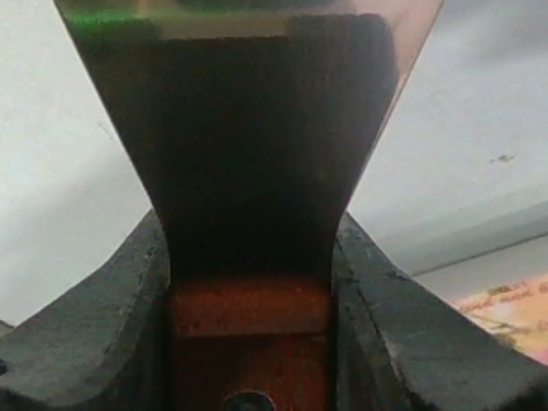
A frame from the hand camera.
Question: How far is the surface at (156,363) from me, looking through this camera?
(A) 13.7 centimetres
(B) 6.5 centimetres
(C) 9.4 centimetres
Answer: C

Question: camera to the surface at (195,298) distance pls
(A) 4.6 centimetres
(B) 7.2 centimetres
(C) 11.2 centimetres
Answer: C

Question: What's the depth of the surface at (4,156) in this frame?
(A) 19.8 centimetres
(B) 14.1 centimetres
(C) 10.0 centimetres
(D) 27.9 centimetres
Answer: A

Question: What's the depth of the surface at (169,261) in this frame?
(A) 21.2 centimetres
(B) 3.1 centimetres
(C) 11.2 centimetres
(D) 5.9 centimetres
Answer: C

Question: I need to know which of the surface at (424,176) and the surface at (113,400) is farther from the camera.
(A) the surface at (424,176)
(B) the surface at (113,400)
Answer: A

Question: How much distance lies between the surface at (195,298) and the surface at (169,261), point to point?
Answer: 0.6 centimetres

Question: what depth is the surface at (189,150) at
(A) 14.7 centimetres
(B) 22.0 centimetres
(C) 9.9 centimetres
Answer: C

